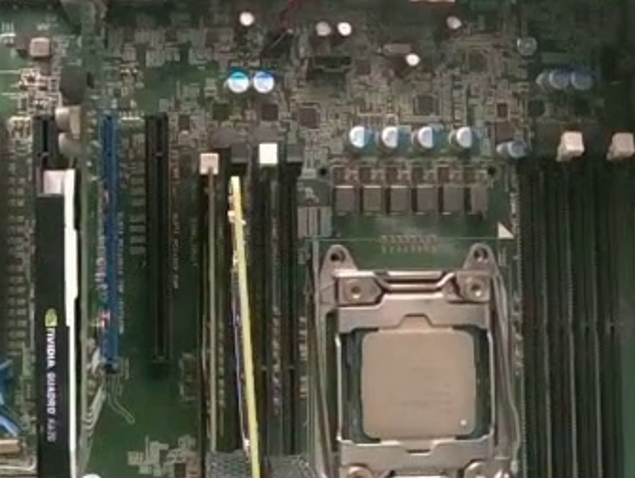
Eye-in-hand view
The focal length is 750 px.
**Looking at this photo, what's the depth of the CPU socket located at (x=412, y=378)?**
That's 29 cm.

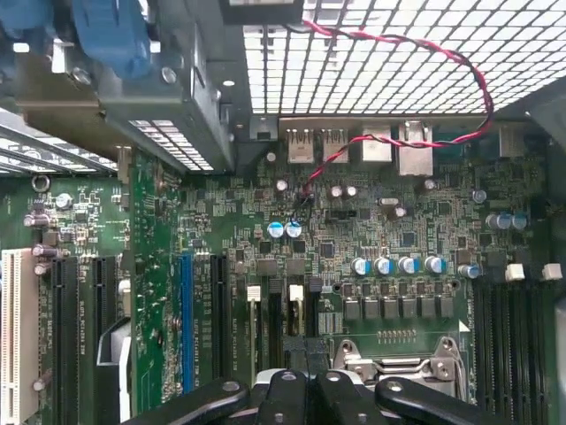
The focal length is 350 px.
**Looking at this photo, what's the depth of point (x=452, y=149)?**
That's 19 cm.

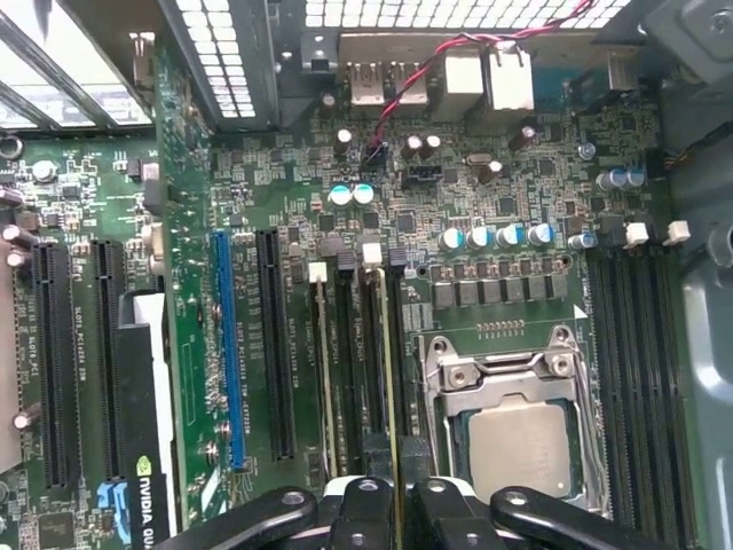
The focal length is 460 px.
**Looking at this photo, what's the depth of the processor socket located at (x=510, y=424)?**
That's 19 cm.

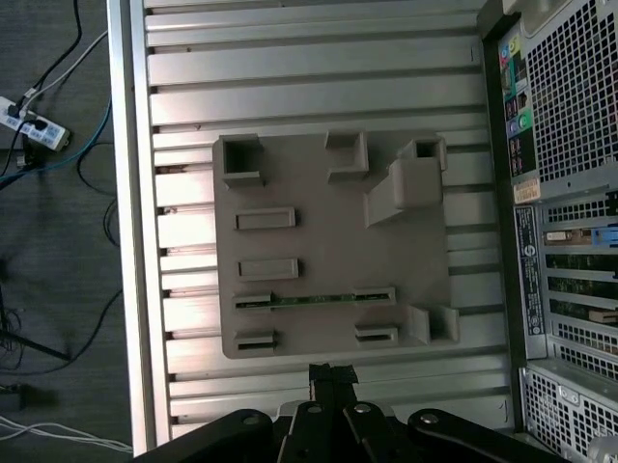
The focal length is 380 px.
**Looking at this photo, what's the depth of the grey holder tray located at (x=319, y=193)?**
That's 36 cm.

